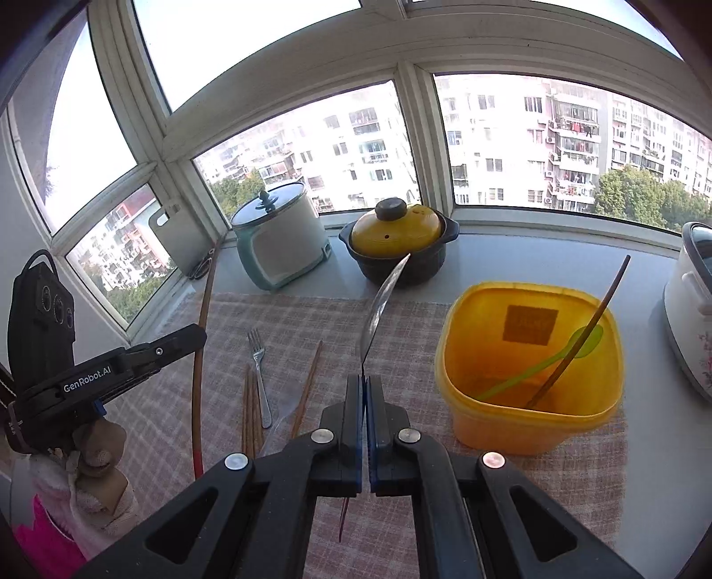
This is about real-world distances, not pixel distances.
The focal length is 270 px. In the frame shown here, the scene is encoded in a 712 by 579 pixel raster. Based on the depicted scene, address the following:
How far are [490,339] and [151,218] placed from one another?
0.85 metres

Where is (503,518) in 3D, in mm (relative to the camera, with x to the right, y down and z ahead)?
(33, 47, 42)

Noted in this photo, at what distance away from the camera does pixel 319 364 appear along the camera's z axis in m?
0.38

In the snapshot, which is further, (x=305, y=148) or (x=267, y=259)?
(x=305, y=148)

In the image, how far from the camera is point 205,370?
1.417ft

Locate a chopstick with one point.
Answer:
(592, 321)

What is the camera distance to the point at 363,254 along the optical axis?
40.5cm

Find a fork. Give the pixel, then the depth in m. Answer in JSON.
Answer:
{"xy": [260, 370], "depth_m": 0.398}

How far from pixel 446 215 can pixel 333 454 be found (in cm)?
52.7

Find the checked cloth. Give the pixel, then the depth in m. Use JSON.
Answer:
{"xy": [312, 321], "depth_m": 0.440}

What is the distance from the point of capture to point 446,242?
0.37 m

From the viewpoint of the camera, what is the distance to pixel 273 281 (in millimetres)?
496

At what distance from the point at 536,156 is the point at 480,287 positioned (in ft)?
1.29

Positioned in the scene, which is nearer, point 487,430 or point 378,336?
point 487,430

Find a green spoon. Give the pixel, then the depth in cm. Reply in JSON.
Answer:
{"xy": [541, 368], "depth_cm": 20.2}

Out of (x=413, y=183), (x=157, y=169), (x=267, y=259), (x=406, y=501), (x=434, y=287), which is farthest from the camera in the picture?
(x=157, y=169)

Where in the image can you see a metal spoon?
[382,307]

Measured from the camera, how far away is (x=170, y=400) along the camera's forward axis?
1.325 ft

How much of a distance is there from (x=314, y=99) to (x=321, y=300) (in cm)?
39.7

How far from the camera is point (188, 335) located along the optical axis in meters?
0.16

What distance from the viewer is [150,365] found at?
12.7cm

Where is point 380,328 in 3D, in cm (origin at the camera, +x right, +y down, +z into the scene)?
(3.2, 2.6, 39.0)
